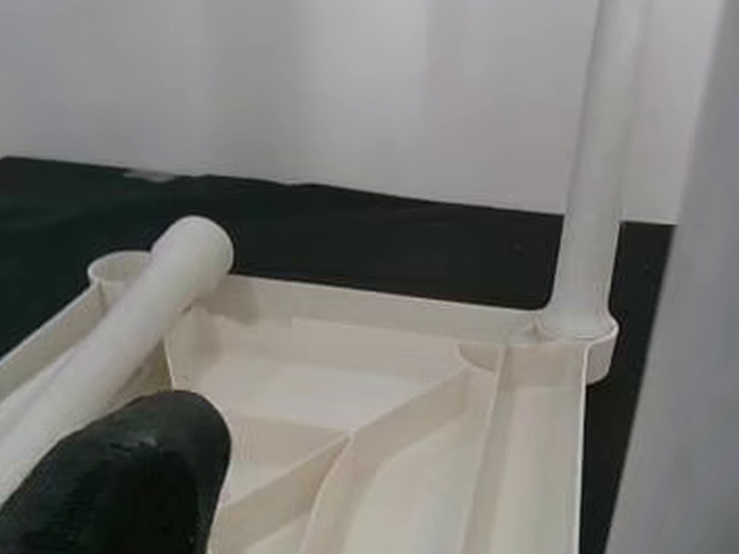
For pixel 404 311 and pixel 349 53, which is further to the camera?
pixel 349 53

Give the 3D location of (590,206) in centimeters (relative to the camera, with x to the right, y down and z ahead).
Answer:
(13.6, -4.2, 51.6)

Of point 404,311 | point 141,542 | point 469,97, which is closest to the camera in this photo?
point 141,542

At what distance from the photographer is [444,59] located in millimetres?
820

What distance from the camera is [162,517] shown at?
8.2 cm

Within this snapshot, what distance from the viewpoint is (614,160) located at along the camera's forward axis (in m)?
0.51

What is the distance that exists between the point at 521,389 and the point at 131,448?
383 millimetres

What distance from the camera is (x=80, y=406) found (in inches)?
16.11

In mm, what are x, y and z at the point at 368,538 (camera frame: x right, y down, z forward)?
(0, 110, 354)

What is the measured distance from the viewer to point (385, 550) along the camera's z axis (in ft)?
1.14

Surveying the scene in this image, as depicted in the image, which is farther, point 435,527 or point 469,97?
point 469,97

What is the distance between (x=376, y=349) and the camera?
1.630ft

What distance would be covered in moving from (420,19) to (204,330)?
427 mm

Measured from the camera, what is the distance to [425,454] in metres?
0.40

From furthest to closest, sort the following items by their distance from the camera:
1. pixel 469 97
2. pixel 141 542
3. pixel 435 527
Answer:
1. pixel 469 97
2. pixel 435 527
3. pixel 141 542

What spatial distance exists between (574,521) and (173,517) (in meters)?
0.29

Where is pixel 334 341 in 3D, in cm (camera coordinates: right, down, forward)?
(-1.9, 3.9, 50.7)

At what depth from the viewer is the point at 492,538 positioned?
0.35m

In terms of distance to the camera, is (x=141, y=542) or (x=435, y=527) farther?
(x=435, y=527)

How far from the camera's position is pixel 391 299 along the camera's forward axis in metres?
0.51

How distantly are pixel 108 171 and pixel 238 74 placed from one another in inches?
6.26

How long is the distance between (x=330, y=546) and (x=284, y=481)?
0.131ft

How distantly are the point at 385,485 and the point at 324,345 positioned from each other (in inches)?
5.39
